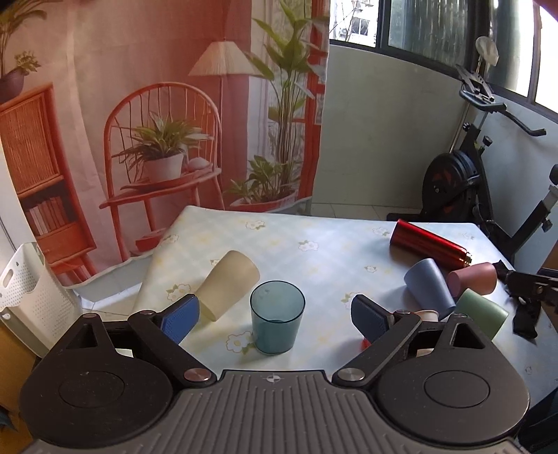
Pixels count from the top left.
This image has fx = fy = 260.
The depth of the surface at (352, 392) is 5.3 cm.
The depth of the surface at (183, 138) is 77.4 cm.
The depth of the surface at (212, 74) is 70.0 cm.
